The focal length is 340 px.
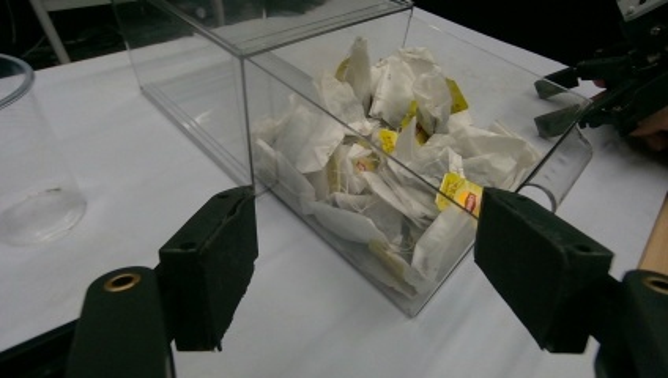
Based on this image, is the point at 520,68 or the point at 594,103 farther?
the point at 594,103

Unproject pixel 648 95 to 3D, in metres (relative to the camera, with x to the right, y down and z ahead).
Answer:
(0.265, -0.079, 0.287)

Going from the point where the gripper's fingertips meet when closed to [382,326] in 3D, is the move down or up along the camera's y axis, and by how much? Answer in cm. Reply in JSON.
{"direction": "down", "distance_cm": 7.2}

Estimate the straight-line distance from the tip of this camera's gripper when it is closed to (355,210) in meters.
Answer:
0.08

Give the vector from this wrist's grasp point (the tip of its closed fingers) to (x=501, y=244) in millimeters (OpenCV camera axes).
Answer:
(32, 6, -29)

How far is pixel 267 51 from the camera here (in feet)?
0.61

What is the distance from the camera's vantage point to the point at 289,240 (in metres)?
0.23

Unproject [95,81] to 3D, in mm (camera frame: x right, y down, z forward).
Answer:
(-238, -108, 338)

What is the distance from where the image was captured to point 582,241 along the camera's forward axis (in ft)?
0.22

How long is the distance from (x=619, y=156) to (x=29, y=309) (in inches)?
19.27

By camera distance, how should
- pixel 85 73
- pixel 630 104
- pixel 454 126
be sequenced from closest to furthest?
pixel 454 126 → pixel 630 104 → pixel 85 73

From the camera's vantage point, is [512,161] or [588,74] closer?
[512,161]

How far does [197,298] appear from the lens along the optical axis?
67mm

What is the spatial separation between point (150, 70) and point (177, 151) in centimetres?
7.4

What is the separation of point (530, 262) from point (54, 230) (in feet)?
0.84

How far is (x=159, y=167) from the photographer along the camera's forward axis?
0.27 m

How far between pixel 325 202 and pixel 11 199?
0.554 feet

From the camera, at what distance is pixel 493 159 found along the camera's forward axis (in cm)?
21.0

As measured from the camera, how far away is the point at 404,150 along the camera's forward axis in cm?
19.6

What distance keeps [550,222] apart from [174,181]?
0.817 feet

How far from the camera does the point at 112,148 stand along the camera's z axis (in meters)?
0.28

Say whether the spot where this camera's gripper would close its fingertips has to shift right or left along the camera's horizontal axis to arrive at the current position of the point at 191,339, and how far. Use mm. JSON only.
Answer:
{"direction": "left", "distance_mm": 39}

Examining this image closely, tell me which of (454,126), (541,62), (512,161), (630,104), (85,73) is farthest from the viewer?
(541,62)

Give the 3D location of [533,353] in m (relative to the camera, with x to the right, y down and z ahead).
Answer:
(0.115, 0.095, 0.196)

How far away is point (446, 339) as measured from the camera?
197 mm

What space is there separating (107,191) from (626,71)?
0.47 m

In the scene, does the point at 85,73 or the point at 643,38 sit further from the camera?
the point at 85,73
